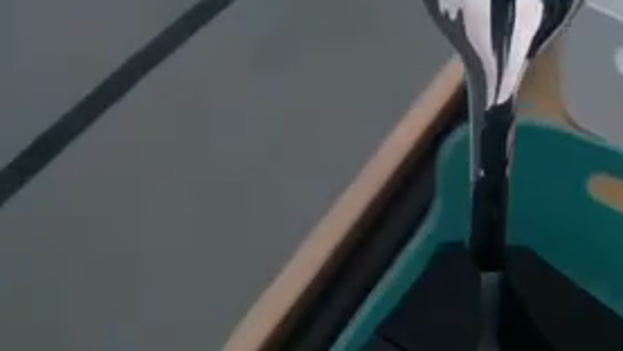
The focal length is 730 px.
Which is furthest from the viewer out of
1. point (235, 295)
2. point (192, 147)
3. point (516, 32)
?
point (192, 147)

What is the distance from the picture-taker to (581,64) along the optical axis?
315 mm

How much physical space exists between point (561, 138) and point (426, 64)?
137.4cm

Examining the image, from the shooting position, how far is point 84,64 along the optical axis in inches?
69.15

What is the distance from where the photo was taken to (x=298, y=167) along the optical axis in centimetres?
146.6

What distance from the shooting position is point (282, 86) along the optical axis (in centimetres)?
161.7

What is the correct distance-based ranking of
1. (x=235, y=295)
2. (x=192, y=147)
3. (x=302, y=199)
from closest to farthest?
1. (x=235, y=295)
2. (x=302, y=199)
3. (x=192, y=147)

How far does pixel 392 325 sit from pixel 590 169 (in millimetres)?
196

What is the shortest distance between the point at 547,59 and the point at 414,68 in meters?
1.237

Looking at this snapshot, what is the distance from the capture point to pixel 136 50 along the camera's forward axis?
1.762 meters

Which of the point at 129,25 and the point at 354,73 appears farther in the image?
the point at 129,25

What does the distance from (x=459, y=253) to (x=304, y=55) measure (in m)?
1.596

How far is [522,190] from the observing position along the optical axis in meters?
0.269

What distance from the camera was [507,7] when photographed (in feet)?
0.299

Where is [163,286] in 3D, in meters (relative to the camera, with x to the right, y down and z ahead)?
(-0.253, 0.195, 1.340)

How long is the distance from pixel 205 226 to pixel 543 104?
1.101 m

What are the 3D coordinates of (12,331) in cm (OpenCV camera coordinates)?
(-49.6, 26.4, 133.0)

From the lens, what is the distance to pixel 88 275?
1.378m

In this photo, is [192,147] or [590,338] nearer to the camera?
[590,338]

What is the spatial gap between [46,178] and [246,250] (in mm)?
463

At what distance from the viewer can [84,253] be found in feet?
4.632

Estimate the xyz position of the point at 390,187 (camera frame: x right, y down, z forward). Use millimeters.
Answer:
(36, 5, 323)
